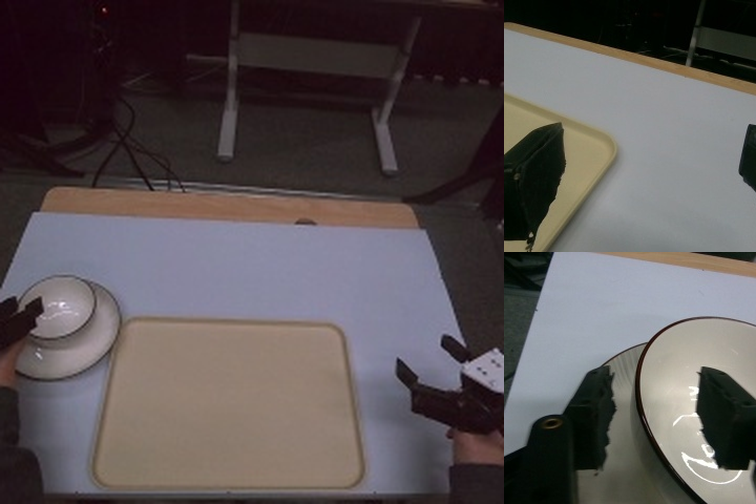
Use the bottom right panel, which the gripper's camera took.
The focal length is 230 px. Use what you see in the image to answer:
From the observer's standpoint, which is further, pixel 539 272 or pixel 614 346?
pixel 539 272

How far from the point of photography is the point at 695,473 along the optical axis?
145mm

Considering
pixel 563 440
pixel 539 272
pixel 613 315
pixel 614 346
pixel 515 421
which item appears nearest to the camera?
pixel 563 440

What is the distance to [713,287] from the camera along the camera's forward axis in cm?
29.3

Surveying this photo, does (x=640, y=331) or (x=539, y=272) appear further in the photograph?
(x=539, y=272)

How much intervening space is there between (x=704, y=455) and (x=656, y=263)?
257 mm

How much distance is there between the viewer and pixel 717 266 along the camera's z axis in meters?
0.363

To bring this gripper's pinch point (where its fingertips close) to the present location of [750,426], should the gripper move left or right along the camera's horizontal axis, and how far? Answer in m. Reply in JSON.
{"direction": "right", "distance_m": 0.028}

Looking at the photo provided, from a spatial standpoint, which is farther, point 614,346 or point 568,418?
point 614,346

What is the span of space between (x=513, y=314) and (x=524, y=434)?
44.74 inches

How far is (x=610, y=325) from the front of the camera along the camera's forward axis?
0.219 metres

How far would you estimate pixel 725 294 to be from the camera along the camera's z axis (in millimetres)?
287

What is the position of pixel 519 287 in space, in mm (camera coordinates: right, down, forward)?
(-596, -489, 1231)

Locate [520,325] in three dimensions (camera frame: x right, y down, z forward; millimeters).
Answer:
(-514, -243, 1073)

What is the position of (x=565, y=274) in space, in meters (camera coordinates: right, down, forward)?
(-0.072, -0.116, 0.256)

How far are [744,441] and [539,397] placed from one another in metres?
0.137

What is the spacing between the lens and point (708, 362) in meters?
0.165

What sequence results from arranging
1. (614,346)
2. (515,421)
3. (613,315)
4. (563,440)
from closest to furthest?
(563,440)
(515,421)
(614,346)
(613,315)

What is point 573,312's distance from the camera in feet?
0.728

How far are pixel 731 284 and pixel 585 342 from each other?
0.745 ft

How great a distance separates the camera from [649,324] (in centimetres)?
22.8

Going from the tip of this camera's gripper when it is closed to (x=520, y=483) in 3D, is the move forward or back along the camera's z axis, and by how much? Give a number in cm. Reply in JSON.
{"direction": "back", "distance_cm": 6.3}

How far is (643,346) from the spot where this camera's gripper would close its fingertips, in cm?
6.2

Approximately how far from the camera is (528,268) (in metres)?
1.197

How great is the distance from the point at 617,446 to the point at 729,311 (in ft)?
0.696

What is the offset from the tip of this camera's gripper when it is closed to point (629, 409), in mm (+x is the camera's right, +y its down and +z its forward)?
(-12, 15, 46)

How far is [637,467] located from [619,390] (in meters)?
0.052
